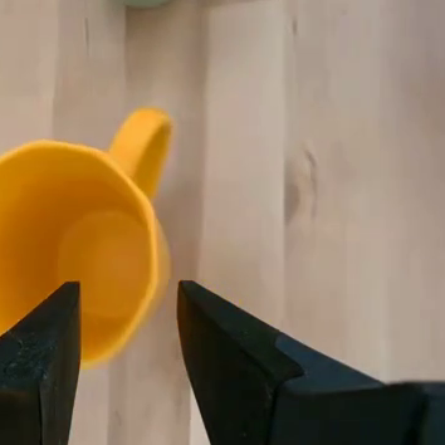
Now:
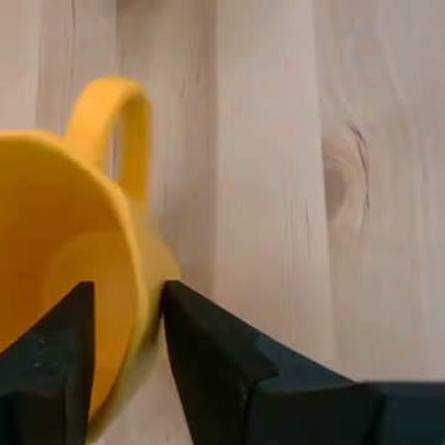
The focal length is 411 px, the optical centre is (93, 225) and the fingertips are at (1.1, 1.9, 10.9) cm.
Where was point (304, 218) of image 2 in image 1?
[269, 220]
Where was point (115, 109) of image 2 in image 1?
[149, 136]
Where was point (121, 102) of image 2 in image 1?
[154, 131]
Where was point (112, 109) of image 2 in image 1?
[148, 136]
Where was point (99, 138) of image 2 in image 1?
[137, 156]
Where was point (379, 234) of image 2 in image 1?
[321, 235]
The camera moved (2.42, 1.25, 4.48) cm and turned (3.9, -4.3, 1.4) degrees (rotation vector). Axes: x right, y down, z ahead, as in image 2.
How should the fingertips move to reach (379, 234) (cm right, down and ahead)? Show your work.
In image 1: (321, 235)
Lens distortion: small
With the camera's turn undone = (321, 235) rotated by (-3.9, 4.3, -1.4) degrees = (365, 258)
Parallax in y = 258 - 234 = 24 px
Pixels from centre = 258 - 225 = 33 px
Depth = (focal length · move down - pixels from centre · move ahead) / parallax = (411 · 1.25 - 33 · 4.48) / 24 = (513.75 - 147.84) / 24 = 365.91 / 24 = 15.2 cm
Right of the camera = (x - centre x) · depth / focal length = (379 - 93) · 15.2 / 411 = 10.6 cm
Down from the camera = (y - centre y) · depth / focal length = (234 - 225) · 15.2 / 411 = 0.3 cm
From the fingertips = (right, down, depth) - fingertips = (10.6, 0.3, 15.2) - (1.1, 1.9, 10.9) = (9.5, -1.6, 4.3) cm
Is that point where the fingertips would close? no
